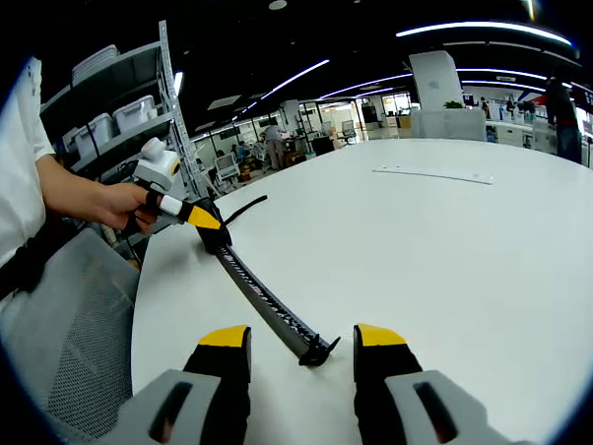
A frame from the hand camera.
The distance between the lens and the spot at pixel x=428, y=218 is 24 centimeters.
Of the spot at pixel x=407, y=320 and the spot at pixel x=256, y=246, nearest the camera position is the spot at pixel x=407, y=320.
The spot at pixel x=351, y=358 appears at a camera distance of 11 centimeters.
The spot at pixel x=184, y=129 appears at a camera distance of 94 centimeters.
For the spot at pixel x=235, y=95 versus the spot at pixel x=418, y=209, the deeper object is the spot at pixel x=235, y=95.
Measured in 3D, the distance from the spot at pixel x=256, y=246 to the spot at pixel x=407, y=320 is 23 centimeters.
